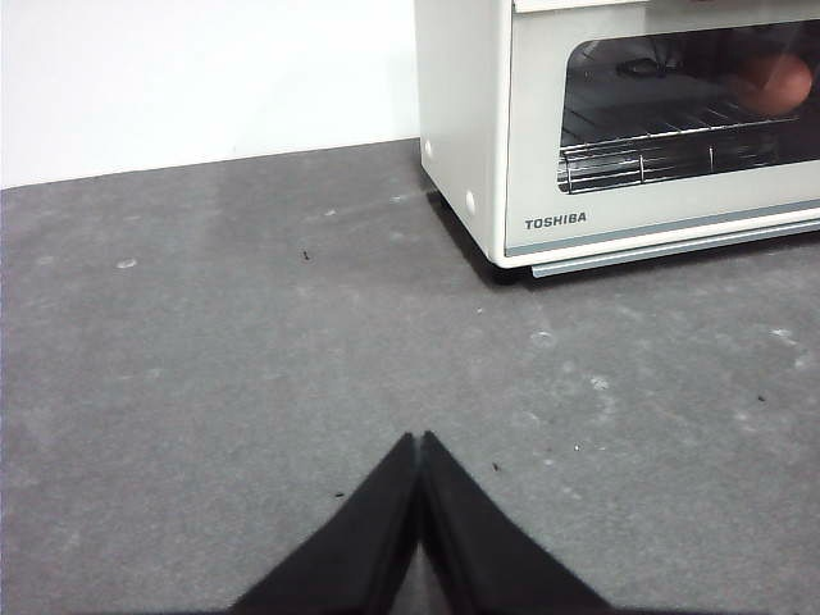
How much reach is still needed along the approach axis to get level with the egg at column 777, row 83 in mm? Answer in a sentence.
The approach depth from the fingertips to the egg at column 777, row 83 is about 278 millimetres.
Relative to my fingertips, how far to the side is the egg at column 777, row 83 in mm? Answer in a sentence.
In the left-right direction, the egg at column 777, row 83 is displaced from the claw by 218 millimetres to the right.
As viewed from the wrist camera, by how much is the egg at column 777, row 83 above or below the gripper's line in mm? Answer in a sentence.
In the end effector frame, the vertical misalignment between the approach axis and the egg at column 777, row 83 is 75 millimetres up.
